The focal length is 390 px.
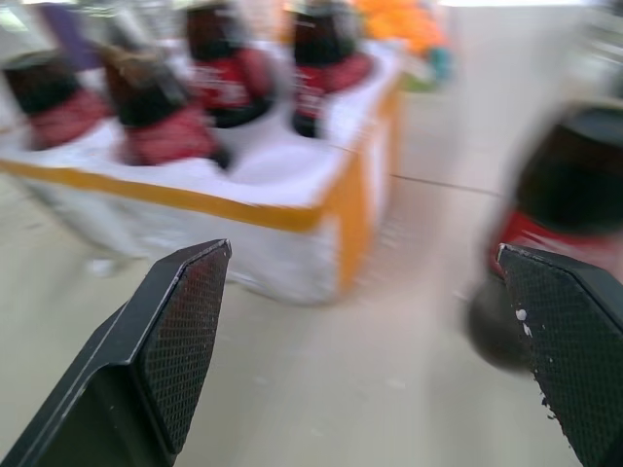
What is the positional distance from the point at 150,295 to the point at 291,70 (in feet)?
0.622

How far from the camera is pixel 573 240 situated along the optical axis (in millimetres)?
135

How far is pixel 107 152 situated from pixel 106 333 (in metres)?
0.206

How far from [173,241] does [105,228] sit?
0.196 feet

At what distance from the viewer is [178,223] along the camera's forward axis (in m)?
0.214

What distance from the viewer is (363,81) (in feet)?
0.784

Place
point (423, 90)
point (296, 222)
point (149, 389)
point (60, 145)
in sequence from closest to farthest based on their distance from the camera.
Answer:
point (149, 389)
point (296, 222)
point (60, 145)
point (423, 90)

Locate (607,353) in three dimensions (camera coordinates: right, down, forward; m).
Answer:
(0.050, 0.020, 0.063)

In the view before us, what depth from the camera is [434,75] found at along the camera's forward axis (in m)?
0.406

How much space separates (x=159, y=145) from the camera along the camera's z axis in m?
0.211

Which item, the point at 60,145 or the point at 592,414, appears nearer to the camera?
the point at 592,414

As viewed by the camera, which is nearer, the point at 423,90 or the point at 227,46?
the point at 227,46

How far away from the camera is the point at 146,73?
199 mm

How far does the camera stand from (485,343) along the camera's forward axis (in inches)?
8.30

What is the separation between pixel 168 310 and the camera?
65mm

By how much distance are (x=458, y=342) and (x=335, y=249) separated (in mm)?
93

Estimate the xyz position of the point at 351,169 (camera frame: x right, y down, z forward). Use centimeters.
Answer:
(2.4, -3.3, 20.0)

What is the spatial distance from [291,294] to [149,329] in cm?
17.6

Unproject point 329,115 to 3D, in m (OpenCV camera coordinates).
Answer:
(0.014, -0.069, 0.226)

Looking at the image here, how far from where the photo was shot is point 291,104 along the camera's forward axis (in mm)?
259

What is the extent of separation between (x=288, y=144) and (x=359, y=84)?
5.8 centimetres

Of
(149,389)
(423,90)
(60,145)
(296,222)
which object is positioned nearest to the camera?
(149,389)

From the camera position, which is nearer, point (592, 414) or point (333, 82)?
point (592, 414)
